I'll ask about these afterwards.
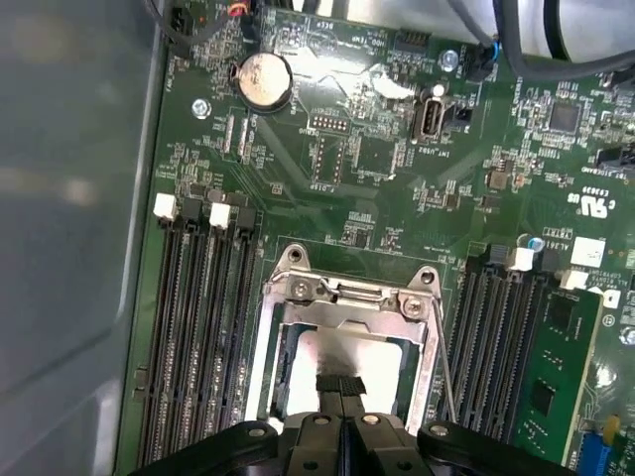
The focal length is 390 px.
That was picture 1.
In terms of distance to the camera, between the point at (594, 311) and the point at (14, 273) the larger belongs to the point at (594, 311).
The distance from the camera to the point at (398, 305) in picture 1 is 0.16 metres.
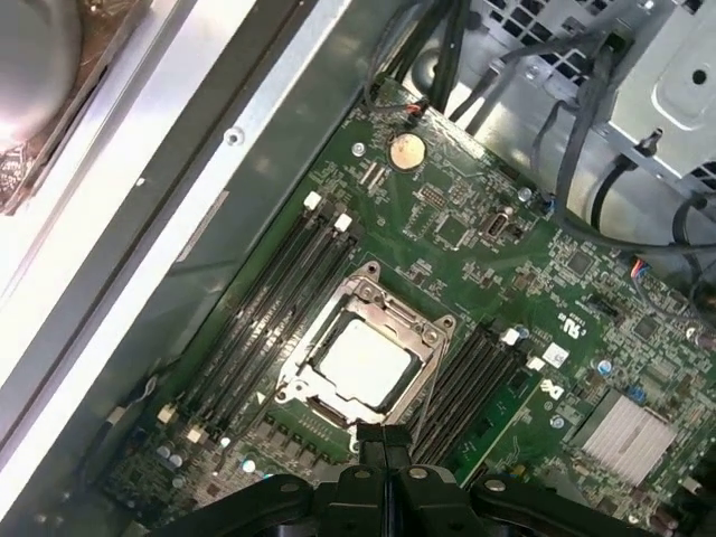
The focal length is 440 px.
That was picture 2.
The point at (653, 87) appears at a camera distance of 0.18 metres.
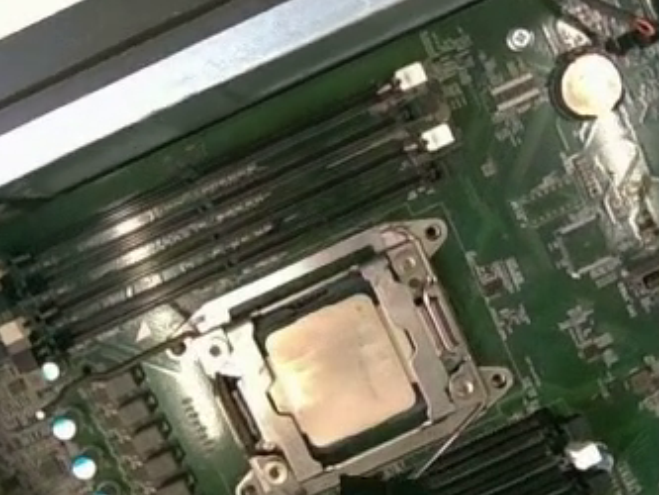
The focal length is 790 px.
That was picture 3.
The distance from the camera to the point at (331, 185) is 0.26 metres.
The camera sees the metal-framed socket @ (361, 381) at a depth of 0.26 metres.
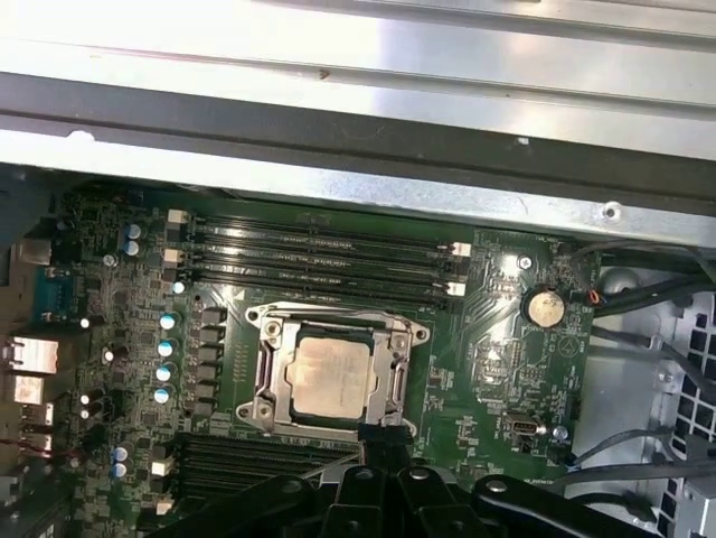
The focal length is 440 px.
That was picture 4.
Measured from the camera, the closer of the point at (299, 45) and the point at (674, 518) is the point at (674, 518).
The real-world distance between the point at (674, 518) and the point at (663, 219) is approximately 0.18 metres.
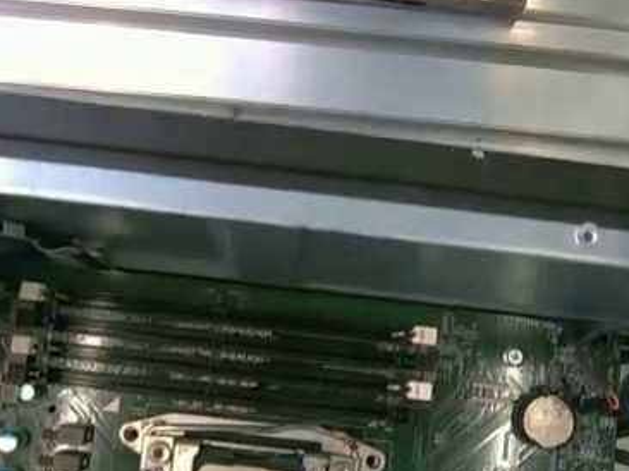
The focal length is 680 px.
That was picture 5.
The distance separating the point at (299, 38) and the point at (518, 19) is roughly 0.10 metres.
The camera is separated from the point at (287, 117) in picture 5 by 0.32 metres.
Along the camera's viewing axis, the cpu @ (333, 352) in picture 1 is 0.16 metres out.
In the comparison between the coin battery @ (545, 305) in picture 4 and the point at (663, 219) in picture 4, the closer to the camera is the point at (663, 219) in picture 4.
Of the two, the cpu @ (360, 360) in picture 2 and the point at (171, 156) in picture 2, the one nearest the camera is the point at (171, 156) in picture 2.
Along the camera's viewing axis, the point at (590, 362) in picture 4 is 0.27 metres out.
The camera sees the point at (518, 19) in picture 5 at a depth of 0.33 metres.
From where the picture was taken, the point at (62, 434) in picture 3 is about 0.27 metres away.
